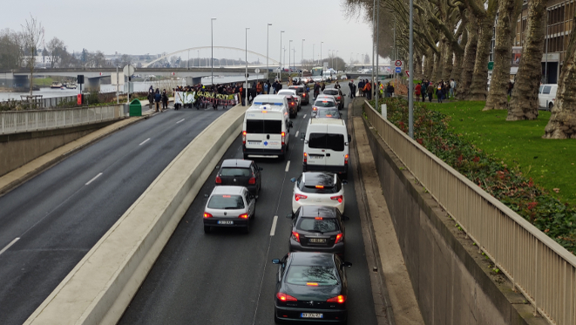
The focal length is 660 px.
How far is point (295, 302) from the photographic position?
14353 mm

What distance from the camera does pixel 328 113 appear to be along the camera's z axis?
42.1m

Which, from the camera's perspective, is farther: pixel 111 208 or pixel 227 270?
pixel 111 208

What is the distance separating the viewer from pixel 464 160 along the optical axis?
18.6 metres

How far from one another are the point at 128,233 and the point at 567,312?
15032mm

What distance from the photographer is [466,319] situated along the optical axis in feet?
34.0

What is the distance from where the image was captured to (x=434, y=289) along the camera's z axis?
13517mm

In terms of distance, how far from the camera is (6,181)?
28426 mm

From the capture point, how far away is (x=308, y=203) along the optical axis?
22.5m

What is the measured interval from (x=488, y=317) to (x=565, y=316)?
96.6 inches

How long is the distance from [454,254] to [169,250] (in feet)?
36.3

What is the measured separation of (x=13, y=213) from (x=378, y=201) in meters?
13.8

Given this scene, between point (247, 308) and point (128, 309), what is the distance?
2899 mm

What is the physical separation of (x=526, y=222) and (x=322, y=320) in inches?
271

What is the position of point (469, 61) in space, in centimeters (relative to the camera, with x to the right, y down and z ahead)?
(1331, -743, 4909)

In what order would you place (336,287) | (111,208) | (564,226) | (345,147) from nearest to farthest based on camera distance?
(564,226), (336,287), (111,208), (345,147)

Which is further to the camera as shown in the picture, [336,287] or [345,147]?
[345,147]

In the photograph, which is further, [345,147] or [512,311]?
[345,147]

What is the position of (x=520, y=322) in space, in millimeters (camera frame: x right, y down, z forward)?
(2694, 1858, 7741)

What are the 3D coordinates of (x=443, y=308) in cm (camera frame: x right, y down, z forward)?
(289, 270, 1234)

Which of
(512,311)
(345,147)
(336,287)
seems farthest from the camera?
(345,147)

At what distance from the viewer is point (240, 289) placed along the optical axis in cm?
1736

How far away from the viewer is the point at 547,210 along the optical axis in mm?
12259
